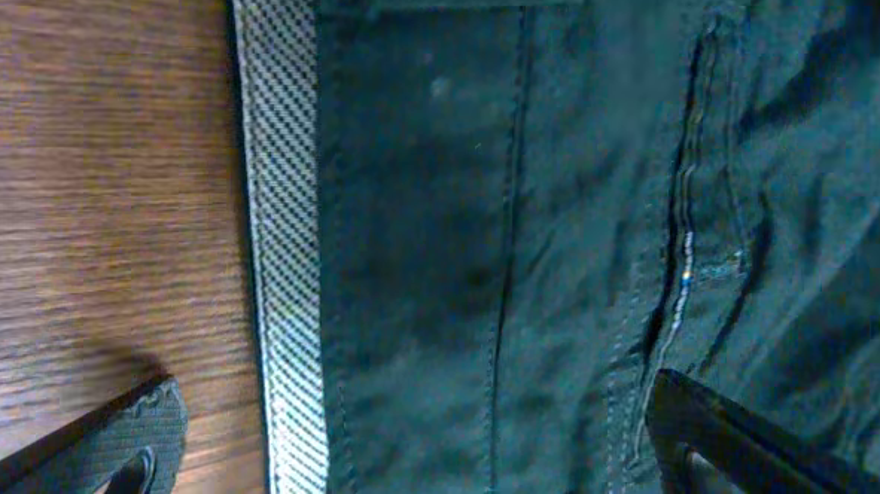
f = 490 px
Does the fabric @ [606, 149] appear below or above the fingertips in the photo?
above
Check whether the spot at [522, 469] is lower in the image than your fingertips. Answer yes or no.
yes
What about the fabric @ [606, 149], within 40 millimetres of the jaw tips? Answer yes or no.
no
